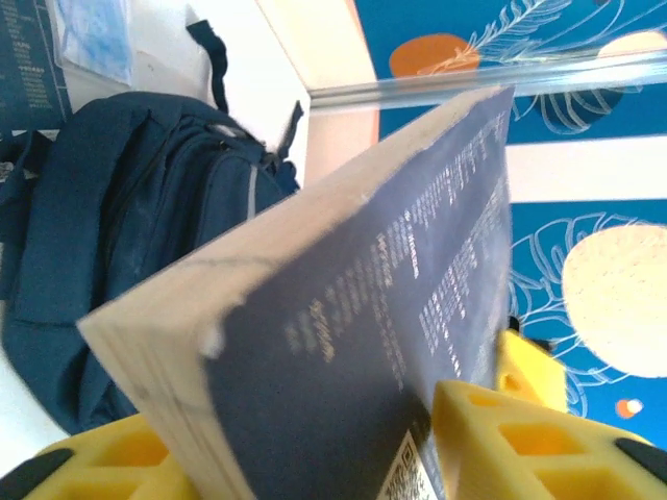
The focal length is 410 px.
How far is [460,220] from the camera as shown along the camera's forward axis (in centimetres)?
11.7

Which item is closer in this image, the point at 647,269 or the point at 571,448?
the point at 571,448

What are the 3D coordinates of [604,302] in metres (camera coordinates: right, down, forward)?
(0.427, 0.087, 0.640)

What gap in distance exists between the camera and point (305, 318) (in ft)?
0.184

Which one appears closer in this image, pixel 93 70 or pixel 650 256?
pixel 93 70

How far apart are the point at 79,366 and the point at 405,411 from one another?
254 millimetres

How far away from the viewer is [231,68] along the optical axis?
51.5 centimetres

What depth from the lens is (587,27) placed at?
642 millimetres

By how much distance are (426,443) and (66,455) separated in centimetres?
7.1

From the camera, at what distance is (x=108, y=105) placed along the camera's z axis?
26.2 centimetres

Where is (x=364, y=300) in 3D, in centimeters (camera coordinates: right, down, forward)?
(0.5, 0.9, 6.9)

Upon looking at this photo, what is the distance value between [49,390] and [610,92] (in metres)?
0.881

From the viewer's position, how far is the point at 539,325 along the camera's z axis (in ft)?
2.169

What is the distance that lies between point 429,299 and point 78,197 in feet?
0.729

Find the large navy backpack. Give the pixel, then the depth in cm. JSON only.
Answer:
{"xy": [125, 229], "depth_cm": 25.7}

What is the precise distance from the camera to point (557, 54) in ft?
2.311

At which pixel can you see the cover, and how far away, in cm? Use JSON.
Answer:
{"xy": [396, 260], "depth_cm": 8.1}

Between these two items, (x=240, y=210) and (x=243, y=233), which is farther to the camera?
(x=240, y=210)

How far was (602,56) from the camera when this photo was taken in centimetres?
69.7
